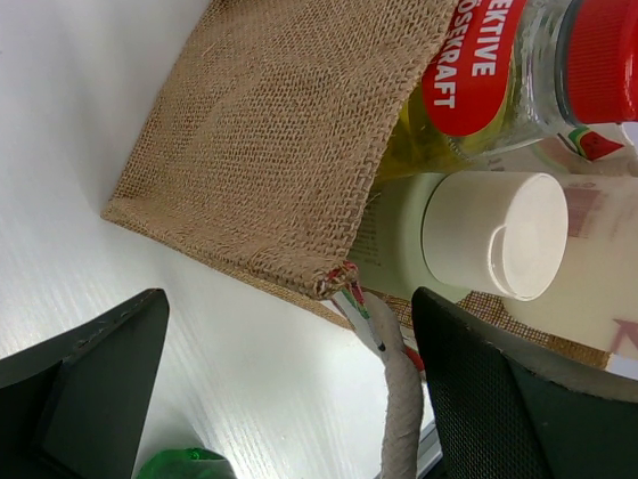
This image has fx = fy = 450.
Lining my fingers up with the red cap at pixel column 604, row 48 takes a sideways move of 0.07 m to the right.
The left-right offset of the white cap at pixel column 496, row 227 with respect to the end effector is 0.07 m to the right.
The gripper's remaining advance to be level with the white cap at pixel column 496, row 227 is 0.02 m.
